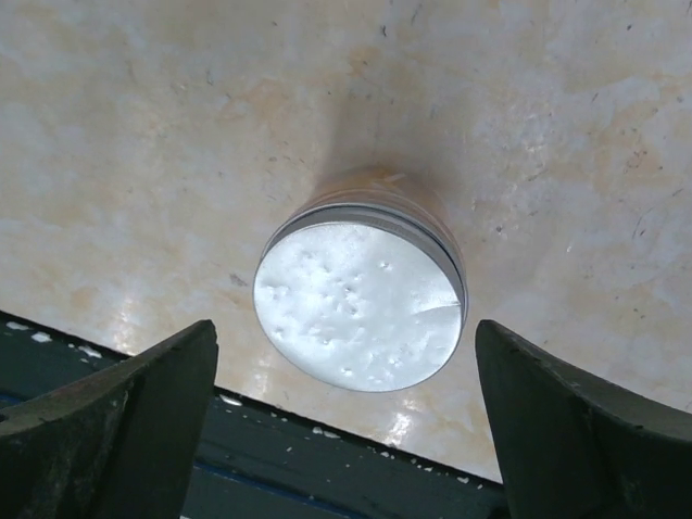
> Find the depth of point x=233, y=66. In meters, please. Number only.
0.221
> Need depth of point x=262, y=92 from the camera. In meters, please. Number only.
0.224
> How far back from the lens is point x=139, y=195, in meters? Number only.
0.253
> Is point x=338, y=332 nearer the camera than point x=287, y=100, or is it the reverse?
point x=338, y=332
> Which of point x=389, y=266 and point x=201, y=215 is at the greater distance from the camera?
point x=201, y=215
